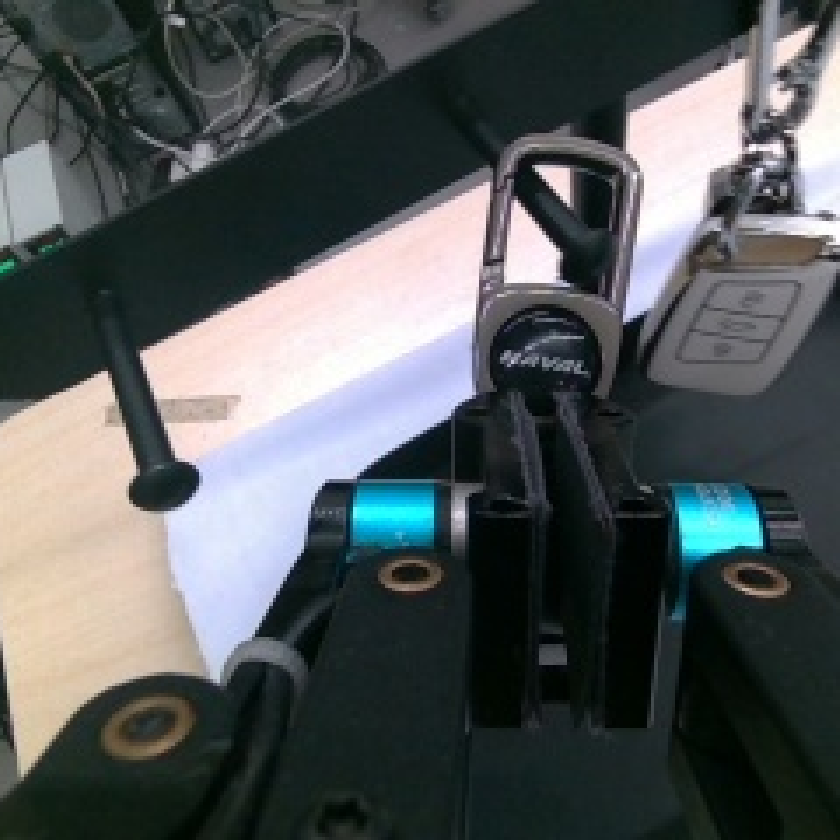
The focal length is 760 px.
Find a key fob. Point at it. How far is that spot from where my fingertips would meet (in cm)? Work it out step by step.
Where the fingertips would meet: at (527, 470), depth ≈ 11.4 cm
Key fob: at (733, 320), depth ≈ 18.7 cm
Ahead = object depth - fingertip depth = 18.7 - 11.4 = 7.3 cm
Right of the fingertips ≈ 5.7 cm
Down from the fingertips ≈ -3.2 cm
Distance = √(ahead² + right² + down²) = √(7.3² + 5.7² + (-3.2)²) = 9.8 cm
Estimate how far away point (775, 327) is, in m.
0.186
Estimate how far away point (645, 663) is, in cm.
8.2
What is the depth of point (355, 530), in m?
0.086
